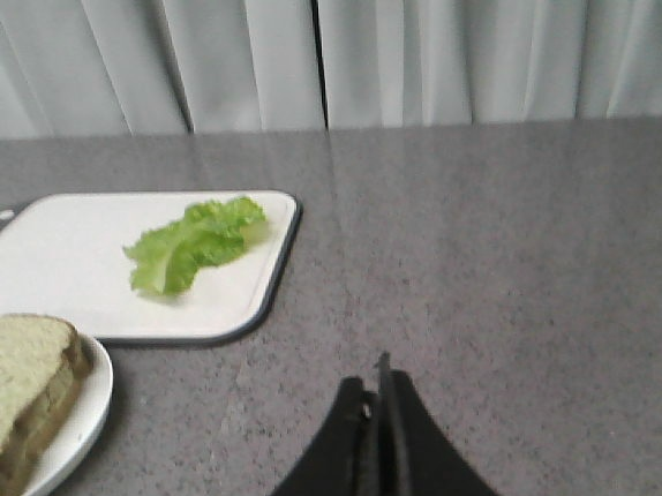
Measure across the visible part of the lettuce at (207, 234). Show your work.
True size: about 13.9 cm
Endpoints: (130, 284), (257, 203)
Apparent size = sqrt((257 - 130)^2 + (284 - 203)^2) = 151 px
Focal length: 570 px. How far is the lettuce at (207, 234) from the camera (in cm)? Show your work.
Distance from the camera = focal length * true size / apparent size = 570 * 13.9 / 151 = 52.5 cm
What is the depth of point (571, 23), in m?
0.682
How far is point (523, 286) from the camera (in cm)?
48.1
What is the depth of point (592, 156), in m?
0.667
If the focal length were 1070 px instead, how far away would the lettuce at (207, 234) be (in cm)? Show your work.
Distance from the camera = focal length * true size / apparent size = 1070 * 13.9 / 151 = 98.5 cm
